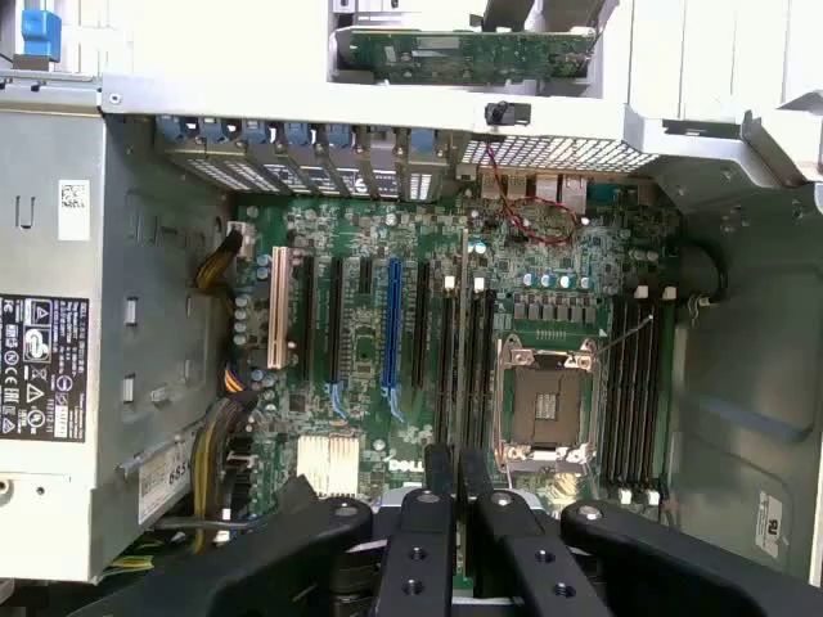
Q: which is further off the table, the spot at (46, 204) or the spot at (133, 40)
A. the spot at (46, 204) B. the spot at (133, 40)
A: A.
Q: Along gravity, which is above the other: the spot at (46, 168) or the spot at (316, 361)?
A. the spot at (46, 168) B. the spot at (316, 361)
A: A.
